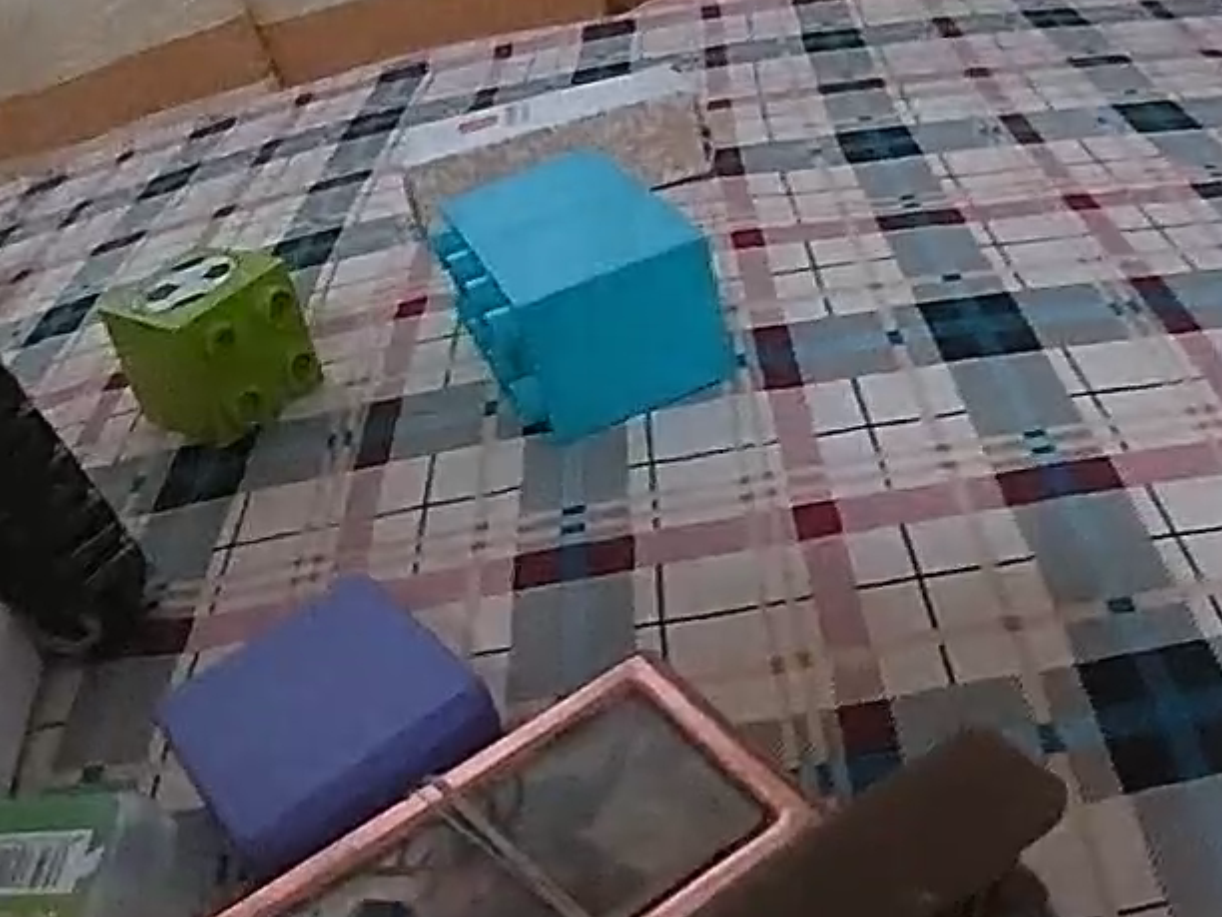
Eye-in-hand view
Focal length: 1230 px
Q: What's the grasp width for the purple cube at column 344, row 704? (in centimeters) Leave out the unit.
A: 3.9
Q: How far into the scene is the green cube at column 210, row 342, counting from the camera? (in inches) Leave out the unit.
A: 9.5
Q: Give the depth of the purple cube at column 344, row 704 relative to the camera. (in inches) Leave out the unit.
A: 6.3
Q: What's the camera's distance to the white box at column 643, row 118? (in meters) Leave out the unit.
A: 0.299
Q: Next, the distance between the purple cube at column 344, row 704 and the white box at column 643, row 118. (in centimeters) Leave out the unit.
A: 20.0
